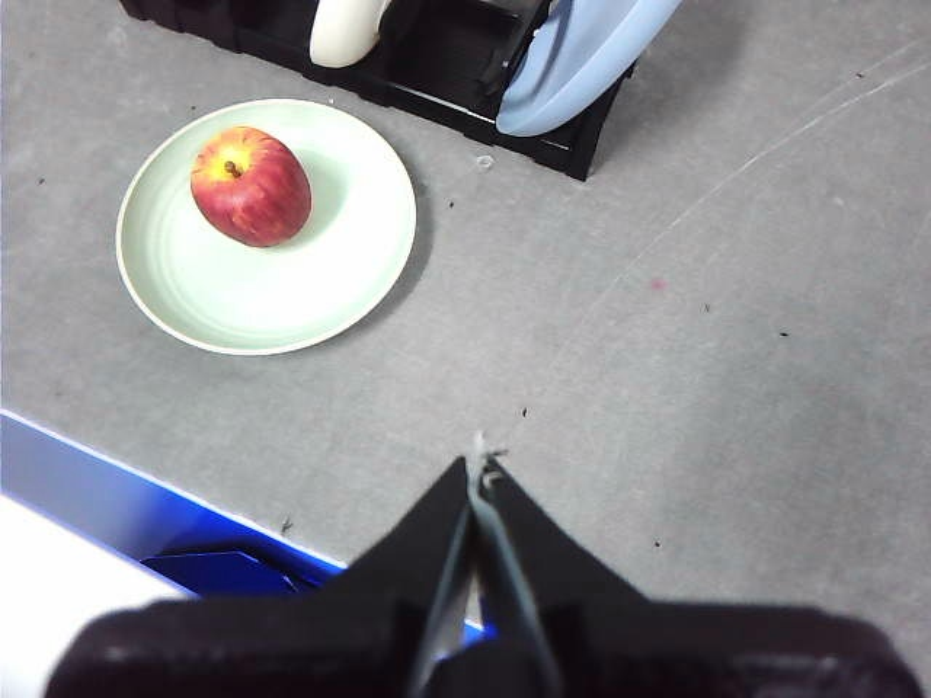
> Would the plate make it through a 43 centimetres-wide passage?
Yes.
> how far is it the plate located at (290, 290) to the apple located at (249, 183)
7.7 centimetres.
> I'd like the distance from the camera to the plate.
44.8 centimetres.
